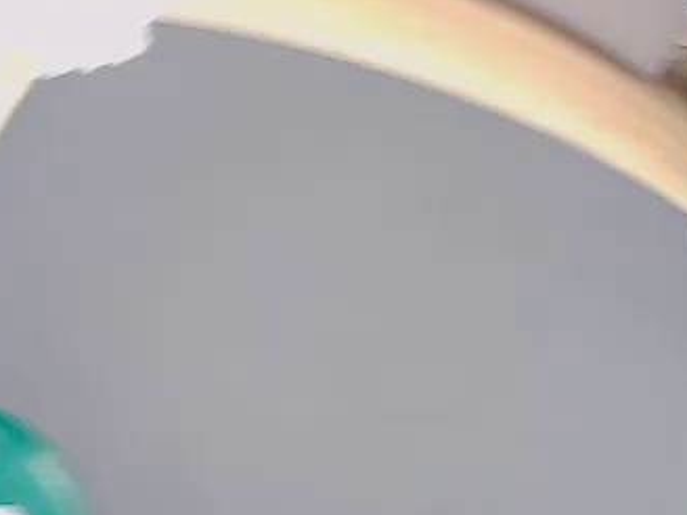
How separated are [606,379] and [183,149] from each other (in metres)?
0.19

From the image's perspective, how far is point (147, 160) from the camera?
0.699ft

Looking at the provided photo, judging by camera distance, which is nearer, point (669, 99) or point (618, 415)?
point (618, 415)

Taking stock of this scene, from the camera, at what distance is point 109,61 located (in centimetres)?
23.1

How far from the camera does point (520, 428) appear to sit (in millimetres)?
191

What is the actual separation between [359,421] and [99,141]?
143mm

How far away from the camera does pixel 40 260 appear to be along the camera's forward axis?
191 mm

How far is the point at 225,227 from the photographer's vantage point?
20.6cm

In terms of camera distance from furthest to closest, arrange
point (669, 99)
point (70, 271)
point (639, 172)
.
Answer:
1. point (669, 99)
2. point (639, 172)
3. point (70, 271)

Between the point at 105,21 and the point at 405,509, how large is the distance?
244 millimetres

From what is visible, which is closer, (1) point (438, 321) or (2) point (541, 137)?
(1) point (438, 321)

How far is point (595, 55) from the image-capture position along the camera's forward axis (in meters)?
0.28

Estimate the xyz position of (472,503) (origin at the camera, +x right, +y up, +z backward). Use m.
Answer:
(0.047, -0.081, -0.178)

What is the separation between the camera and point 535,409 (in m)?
0.19

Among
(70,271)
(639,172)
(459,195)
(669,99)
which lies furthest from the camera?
(669,99)

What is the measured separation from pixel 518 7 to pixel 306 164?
17.6 centimetres

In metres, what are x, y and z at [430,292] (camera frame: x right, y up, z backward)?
(0.031, -0.012, -0.207)

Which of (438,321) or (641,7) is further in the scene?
(641,7)

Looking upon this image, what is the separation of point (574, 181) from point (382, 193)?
9.4cm

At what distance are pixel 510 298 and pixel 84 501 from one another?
0.16m

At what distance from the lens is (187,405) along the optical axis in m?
0.18

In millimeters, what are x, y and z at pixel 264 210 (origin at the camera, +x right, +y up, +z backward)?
(-28, 17, -211)

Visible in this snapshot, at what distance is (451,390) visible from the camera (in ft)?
0.63
